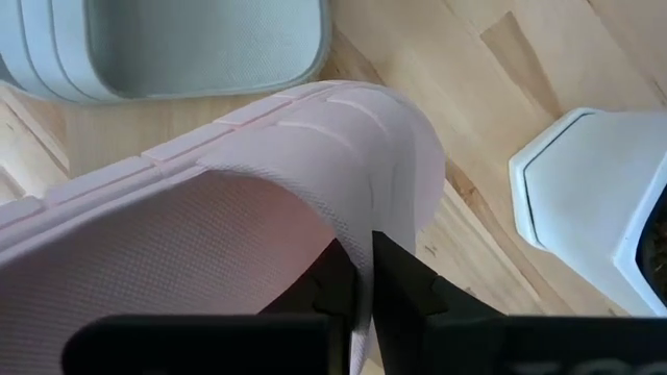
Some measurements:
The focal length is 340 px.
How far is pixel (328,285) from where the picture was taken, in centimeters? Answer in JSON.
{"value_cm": 6.8}
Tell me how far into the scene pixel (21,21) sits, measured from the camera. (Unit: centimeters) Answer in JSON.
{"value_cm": 20.3}
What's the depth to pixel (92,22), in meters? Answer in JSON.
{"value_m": 0.192}
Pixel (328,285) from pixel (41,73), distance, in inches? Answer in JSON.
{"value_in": 9.8}
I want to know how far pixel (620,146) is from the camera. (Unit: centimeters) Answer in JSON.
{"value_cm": 20.0}
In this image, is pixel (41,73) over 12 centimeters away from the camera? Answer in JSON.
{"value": true}
